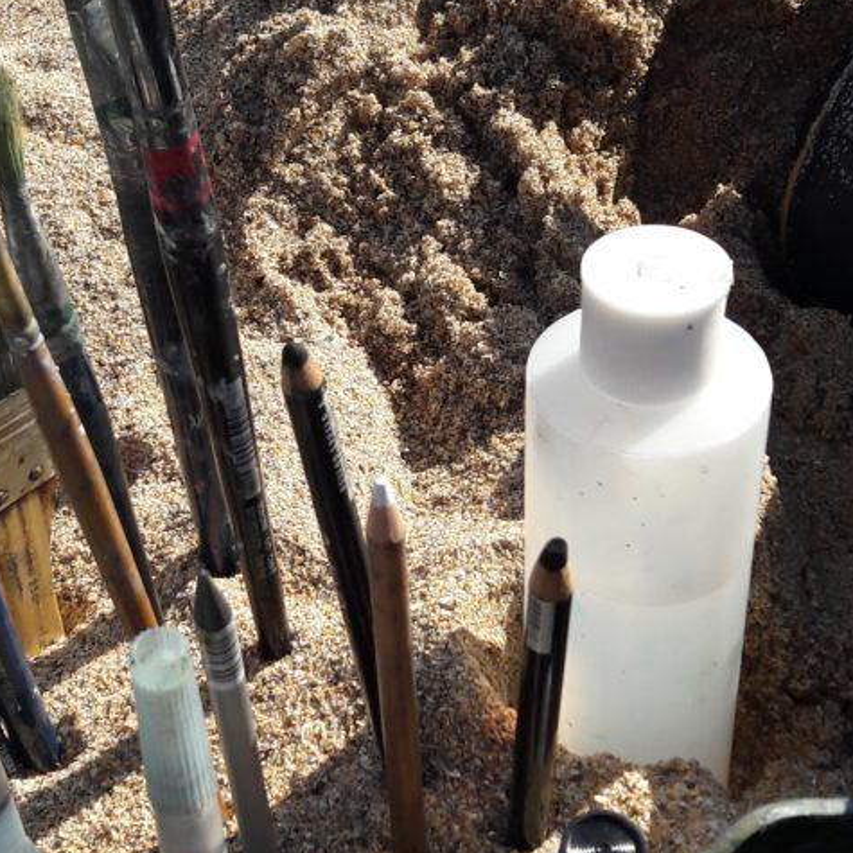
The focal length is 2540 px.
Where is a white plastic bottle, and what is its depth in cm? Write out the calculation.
Position in the image: (650, 491)
Edge pixels: (650, 227), (650, 762)
Span in pixels = 762 - 227 = 535 px
Physical span ~ 13.5 cm
Distance = focal length * physical span / span in pixels = 2540 * 13.5 / 535 = 64.1 cm
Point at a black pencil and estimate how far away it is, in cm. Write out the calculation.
Position in the image: (333, 509)
Edge pixels: (295, 343), (381, 749)
Span in pixels = sqrt((381 - 295)**2 + (749 - 343)**2) = 415 px
Physical span ~ 9.9 cm
Distance = focal length * physical span / span in pixels = 2540 * 9.9 / 415 = 60.6 cm
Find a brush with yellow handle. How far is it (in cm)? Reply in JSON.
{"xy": [0, 464], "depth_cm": 68.2}
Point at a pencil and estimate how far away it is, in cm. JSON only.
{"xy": [395, 681], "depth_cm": 59.5}
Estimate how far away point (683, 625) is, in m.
0.669
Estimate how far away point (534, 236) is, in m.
0.862
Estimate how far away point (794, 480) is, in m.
0.815
